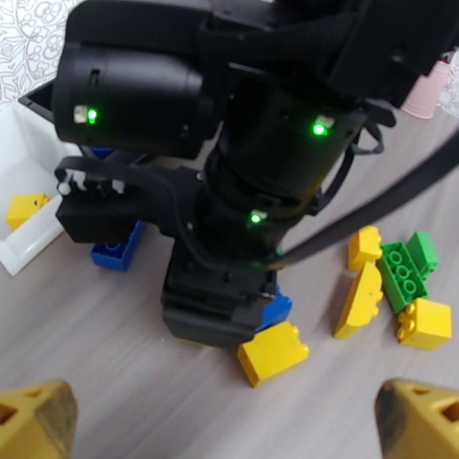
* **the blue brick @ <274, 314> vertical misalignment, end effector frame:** down: 7.6 cm
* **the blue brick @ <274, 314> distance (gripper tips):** 16.1 cm
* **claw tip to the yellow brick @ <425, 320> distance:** 23.0 cm
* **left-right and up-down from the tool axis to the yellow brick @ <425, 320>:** right: 17.3 cm / down: 8.6 cm
